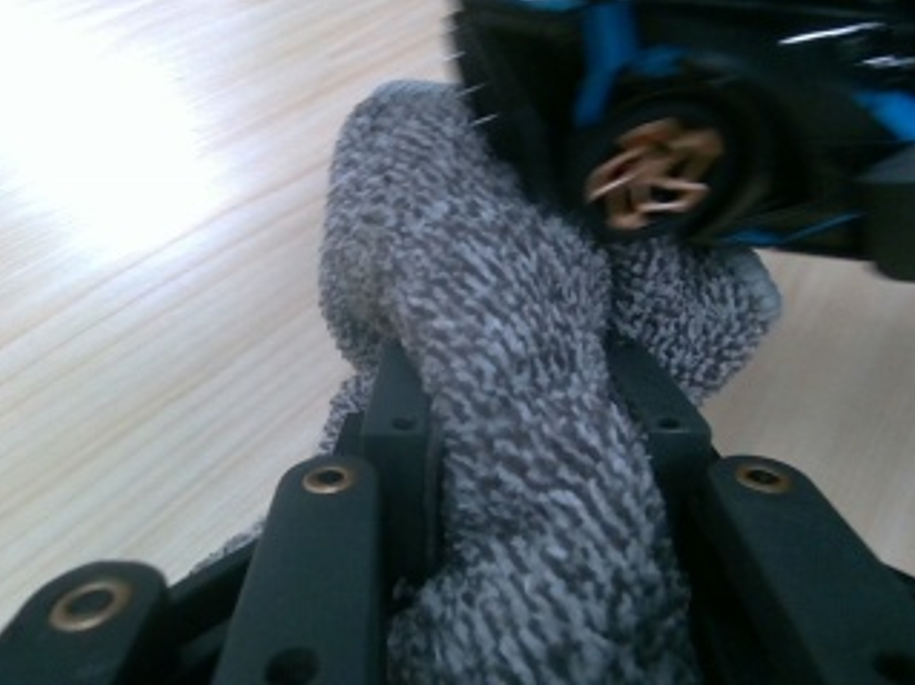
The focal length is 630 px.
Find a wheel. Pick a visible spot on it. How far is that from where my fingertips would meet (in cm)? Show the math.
Where the fingertips would meet: at (503, 383), depth ≈ 11.4 cm
Wheel: at (655, 161), depth ≈ 8.4 cm
Ahead = object depth - fingertip depth = 8.4 - 11.4 = -3.0 cm
Right of the fingertips ≈ 1.8 cm
Down from the fingertips ≈ -3.2 cm
Total distance = sqrt(ahead^2 + right^2 + down^2) = sqrt((-3.0)^2 + 1.8^2 + (-3.2)^2) = 4.7 cm
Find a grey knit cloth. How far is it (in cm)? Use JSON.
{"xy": [460, 273], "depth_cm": 8.0}
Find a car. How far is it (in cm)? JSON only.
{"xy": [707, 118], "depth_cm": 8.0}
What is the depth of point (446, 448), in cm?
7.3
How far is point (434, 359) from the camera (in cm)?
7.5
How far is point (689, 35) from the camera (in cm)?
7.7
